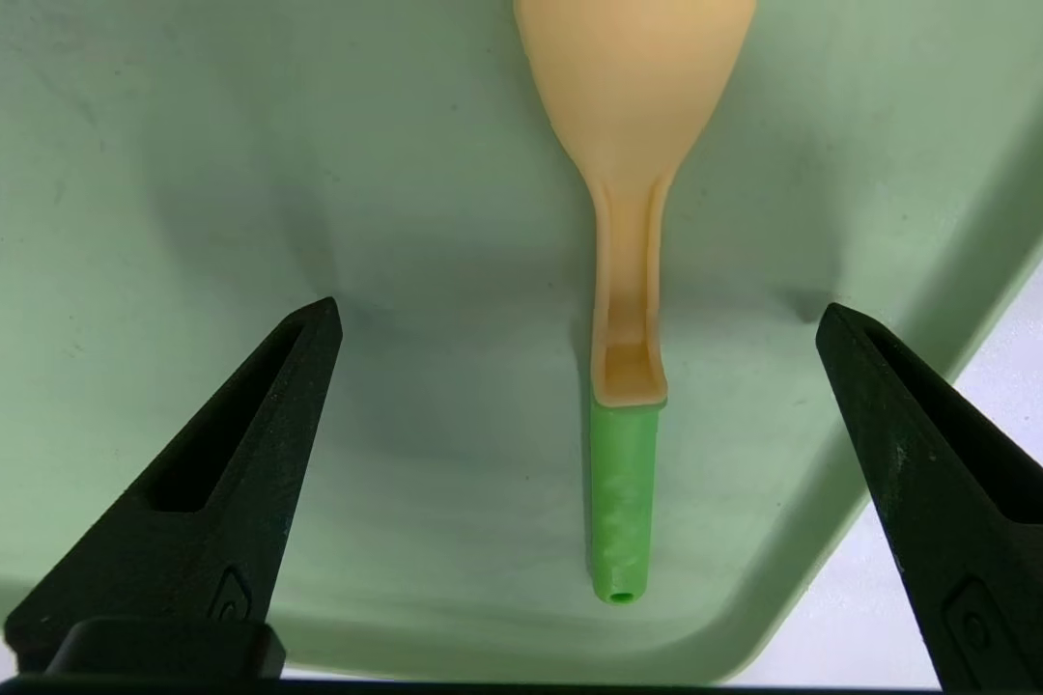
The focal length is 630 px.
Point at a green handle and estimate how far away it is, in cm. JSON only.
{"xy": [622, 426], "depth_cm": 13.0}
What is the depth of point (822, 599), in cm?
18.2
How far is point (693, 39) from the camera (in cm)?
8.8
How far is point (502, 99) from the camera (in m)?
0.107
